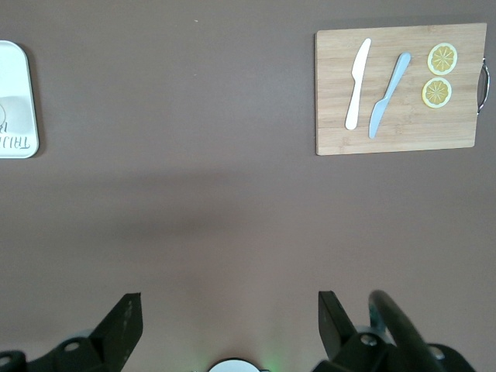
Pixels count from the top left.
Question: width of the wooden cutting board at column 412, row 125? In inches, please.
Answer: Roughly 13.0 inches.

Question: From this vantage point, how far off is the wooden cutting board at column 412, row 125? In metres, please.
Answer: It's 0.613 metres away.

